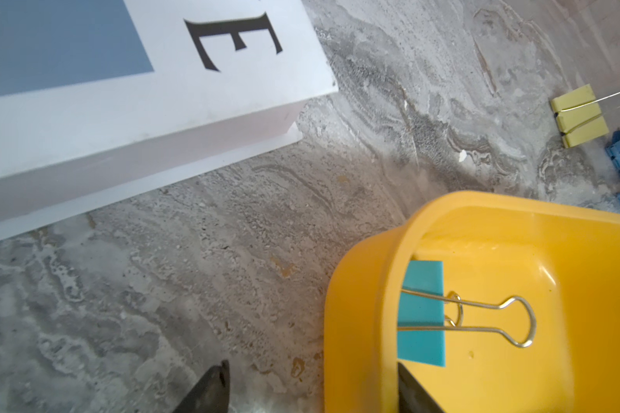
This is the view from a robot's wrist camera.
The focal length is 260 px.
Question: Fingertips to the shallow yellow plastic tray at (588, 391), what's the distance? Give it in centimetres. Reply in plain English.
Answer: Measured from the fingertips, the shallow yellow plastic tray at (588, 391) is 24 cm away.

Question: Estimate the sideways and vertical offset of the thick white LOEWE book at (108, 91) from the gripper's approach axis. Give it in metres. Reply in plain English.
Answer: Aligning the claw with the thick white LOEWE book at (108, 91) in the gripper's frame takes 0.06 m left and 0.09 m up.

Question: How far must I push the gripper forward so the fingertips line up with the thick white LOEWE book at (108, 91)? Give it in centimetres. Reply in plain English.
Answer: For the fingertips to be even with the thick white LOEWE book at (108, 91), the arm must advance 2 cm.

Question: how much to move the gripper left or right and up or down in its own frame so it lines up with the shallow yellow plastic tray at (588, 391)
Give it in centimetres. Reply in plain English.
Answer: Aligning the claw with the shallow yellow plastic tray at (588, 391) in gripper coordinates takes 21 cm right and 10 cm down.

